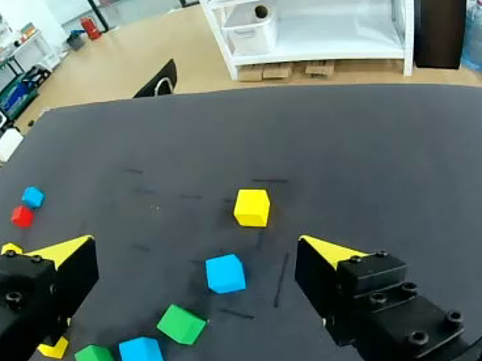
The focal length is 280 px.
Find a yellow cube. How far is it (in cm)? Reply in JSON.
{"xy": [252, 211], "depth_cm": 27.5}
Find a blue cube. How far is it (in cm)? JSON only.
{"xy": [225, 271], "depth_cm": 24.0}
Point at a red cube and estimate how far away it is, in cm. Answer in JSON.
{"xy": [21, 217], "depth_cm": 43.0}
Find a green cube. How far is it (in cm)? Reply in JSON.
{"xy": [178, 323], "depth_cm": 21.7}
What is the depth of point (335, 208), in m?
0.268
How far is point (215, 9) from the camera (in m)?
1.543
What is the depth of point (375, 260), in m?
0.072
